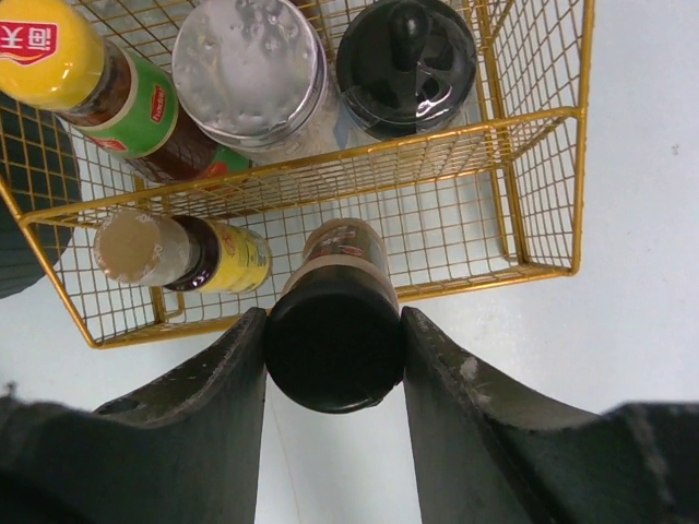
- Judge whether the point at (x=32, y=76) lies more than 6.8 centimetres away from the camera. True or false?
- True.
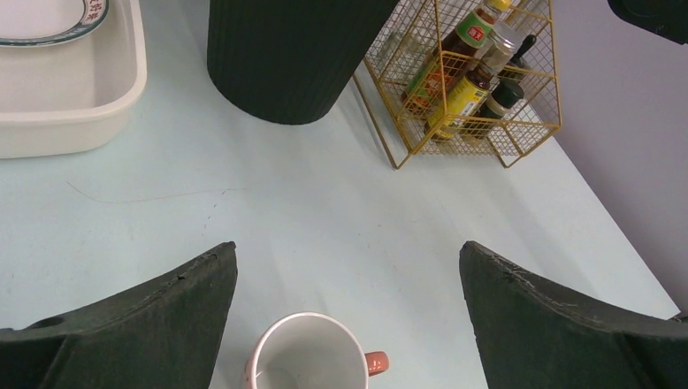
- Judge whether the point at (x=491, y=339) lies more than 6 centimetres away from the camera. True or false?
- True.
